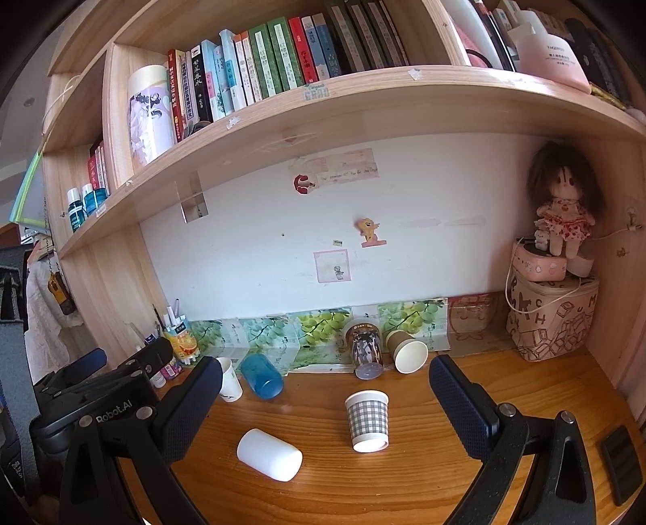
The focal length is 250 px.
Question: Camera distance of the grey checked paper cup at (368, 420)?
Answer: About 33.0 centimeters from the camera.

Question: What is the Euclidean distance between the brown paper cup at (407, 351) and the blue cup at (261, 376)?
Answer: It's about 29.4 centimeters.

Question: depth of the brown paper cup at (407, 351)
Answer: Approximately 45.0 centimeters.

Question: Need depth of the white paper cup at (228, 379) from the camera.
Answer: Its depth is about 46.9 centimeters.

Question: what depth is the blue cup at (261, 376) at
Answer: That's 47.8 centimeters.

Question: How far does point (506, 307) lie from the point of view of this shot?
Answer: Approximately 47.8 centimeters.

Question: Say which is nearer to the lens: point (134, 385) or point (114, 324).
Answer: Pretty sure it's point (134, 385).

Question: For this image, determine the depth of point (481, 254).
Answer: About 44.7 centimeters from the camera.

